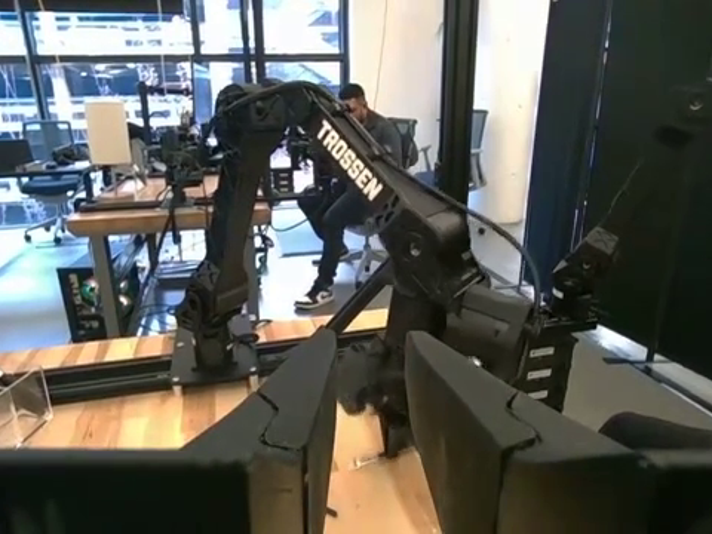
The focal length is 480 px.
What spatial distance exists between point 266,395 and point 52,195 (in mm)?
4275

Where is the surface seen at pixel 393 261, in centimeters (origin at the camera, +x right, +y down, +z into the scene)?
(3.5, -0.5, 45.7)

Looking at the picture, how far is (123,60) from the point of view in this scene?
379.8cm

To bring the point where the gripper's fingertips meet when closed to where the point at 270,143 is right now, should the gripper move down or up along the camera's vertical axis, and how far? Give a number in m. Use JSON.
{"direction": "up", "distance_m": 0.165}

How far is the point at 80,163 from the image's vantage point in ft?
11.204

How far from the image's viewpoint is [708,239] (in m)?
2.074

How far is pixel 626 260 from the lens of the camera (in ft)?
8.045

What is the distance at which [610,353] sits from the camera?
2444 millimetres

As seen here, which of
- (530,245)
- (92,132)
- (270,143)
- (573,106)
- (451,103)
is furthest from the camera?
(530,245)

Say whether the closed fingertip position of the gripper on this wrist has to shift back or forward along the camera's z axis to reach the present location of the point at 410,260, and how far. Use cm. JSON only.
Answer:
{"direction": "forward", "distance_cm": 33.3}

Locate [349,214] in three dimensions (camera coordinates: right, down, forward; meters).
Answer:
(-0.040, -0.283, 2.601)

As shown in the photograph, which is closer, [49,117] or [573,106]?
[573,106]

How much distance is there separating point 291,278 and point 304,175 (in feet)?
2.951

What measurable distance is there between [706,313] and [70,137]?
421.5 centimetres

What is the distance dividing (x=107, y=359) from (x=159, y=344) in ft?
0.266

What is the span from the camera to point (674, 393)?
2.111m

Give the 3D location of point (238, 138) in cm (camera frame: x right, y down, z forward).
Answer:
(-13.4, -14.5, 53.9)

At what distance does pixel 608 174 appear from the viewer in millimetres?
2426

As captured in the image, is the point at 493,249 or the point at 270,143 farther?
the point at 493,249

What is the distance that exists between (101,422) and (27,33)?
13.841ft

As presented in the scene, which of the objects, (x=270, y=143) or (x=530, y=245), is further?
(x=530, y=245)

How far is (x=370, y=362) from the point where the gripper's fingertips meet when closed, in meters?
0.375

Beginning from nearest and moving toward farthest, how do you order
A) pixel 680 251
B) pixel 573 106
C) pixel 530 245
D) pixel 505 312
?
1. pixel 505 312
2. pixel 680 251
3. pixel 573 106
4. pixel 530 245

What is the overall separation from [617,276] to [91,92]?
4007 mm

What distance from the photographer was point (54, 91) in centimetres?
372.8

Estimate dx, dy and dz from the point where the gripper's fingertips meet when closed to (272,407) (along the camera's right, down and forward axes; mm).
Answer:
(-16, 0, -41)

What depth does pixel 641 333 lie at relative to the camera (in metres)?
2.422
